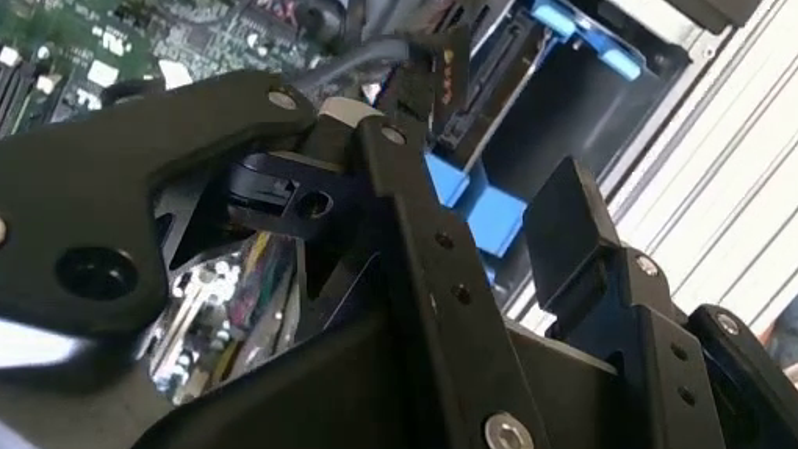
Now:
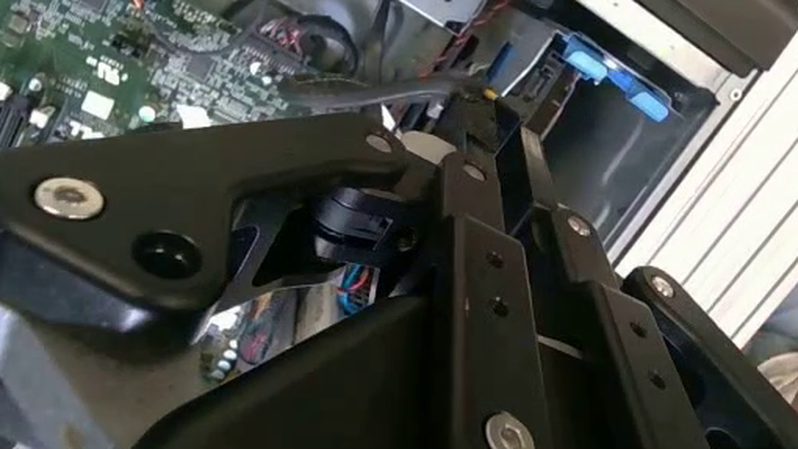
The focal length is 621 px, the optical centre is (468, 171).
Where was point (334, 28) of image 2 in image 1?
[328, 1]
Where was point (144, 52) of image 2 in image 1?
[146, 23]
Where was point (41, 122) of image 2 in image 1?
[47, 88]
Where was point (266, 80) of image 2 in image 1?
[262, 52]
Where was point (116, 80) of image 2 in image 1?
[120, 50]
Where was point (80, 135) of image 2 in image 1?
[86, 103]
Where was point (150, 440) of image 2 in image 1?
on the gripper
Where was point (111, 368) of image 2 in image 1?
on the gripper
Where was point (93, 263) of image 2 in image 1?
on the gripper
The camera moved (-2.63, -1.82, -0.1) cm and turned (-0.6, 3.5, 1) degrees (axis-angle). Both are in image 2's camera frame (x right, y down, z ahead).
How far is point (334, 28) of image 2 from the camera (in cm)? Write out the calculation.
In image 1: (328, 1)
Lens distortion: small
Corrected for the turn = (328, 1) rotated by (0.6, -3.5, -1) degrees = (284, -6)
Parallax in x = 284 - 334 = -50 px
Pixels from centre = 284 - 468 = -184 px
Depth = (focal length * move right - pixels from centre * move ahead) / parallax = (621 * (-2.63) - (-184) * (-0.1)) / (-50) = (-1633.23 - 18.4) / (-50) = -1651.63 / (-50) = 33.0 cm
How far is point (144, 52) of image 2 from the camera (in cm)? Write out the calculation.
In image 1: (146, 23)
Lens distortion: small
Corrected for the turn = (146, 23) rotated by (0.6, -3.5, -1) degrees = (93, 17)
Parallax in x = 93 - 144 = -51 px
Pixels from centre = 93 - 468 = -375 px
Depth = (focal length * move right - pixels from centre * move ahead) / parallax = (621 * (-2.63) - (-375) * (-0.1)) / (-51) = (-1633.23 - 37.5) / (-51) = -1670.73 / (-51) = 32.8 cm
